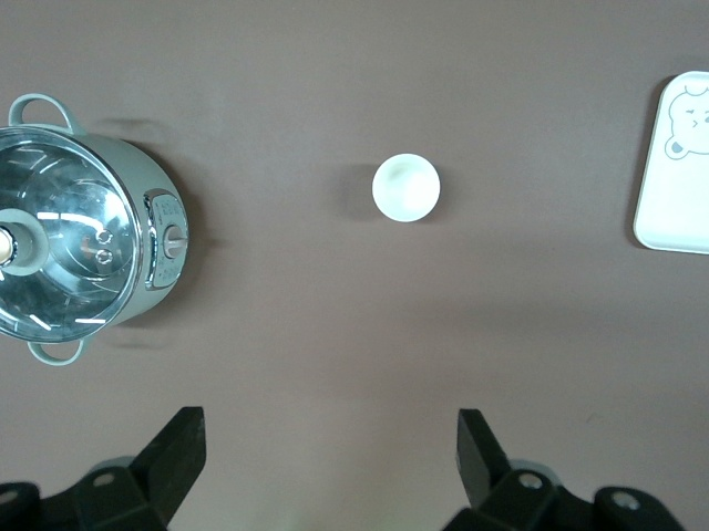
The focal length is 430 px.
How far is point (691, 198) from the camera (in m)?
0.550
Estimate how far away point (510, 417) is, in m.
0.626
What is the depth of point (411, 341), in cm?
61.3
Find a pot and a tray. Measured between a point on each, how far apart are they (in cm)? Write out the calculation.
Pot: at (89, 231), depth ≈ 54.9 cm
Tray: at (676, 166), depth ≈ 54.8 cm
Gap across the image ≈ 76.1 cm
Depth gap = 54.9 − 54.8 = 0.1 cm
Straight-line distance = √(gap across the image² + depth gap²) = √(76.1² + 0.1²) = 76.1 cm
